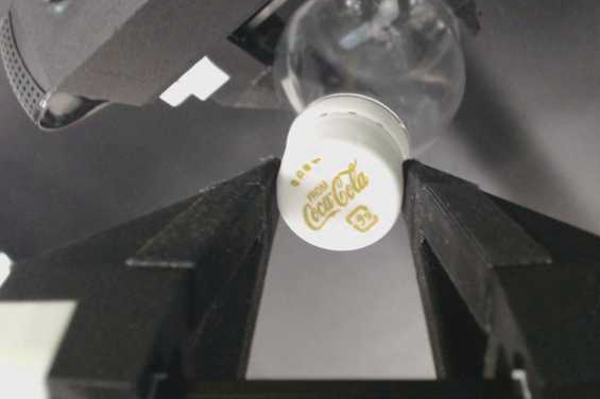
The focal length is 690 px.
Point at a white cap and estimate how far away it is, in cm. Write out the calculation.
Position in the image: (341, 175)
Endpoints: (331, 249), (354, 94)
Apparent size = √((354 − 331)² + (249 − 94)²) = 157 px
Physical size ≈ 4.0 cm
Distance from the camera = focal length × physical size / apparent size = 690 × 4.0 / 157 = 17.6 cm
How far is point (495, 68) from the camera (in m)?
0.35
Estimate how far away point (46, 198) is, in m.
0.42
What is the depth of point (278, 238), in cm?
41.2
